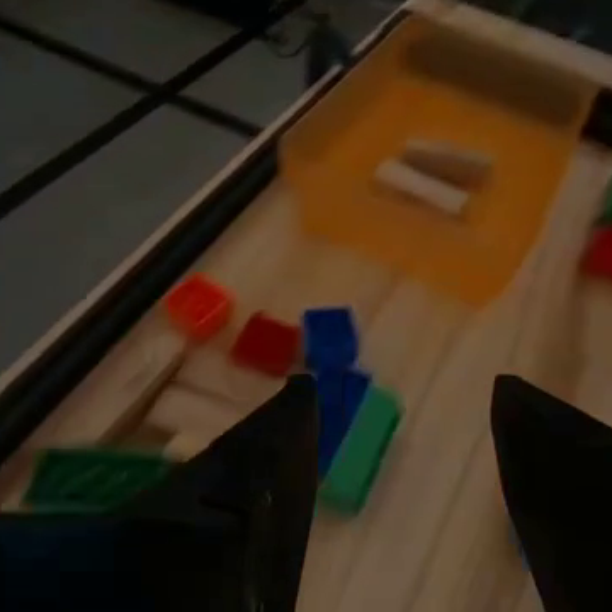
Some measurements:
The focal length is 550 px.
Within 5 cm, is the end effector aimed at the small blue brick at (330,334)?
Options: No | Yes
No
Within 5 cm, is the end effector aimed at the green brick at (356,464)?
Options: Yes | No
No
Along the gripper's forward direction, how far do the fingertips have left to the small blue brick at (330,334)?
Options: 43.1 cm | 21.9 cm
21.9 cm
Along the approach axis only, how far from the fingertips to the green brick at (356,464)?
Options: 14.3 cm | 7.0 cm
14.3 cm
